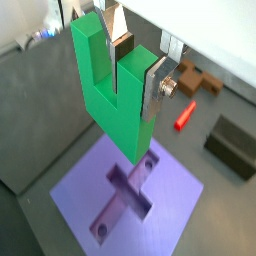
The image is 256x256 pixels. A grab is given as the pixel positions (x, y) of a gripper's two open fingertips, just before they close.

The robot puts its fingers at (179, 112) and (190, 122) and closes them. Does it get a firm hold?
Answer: Yes

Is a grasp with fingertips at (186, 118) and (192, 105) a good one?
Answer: No

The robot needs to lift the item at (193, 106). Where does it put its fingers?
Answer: [[180, 112], [191, 122]]

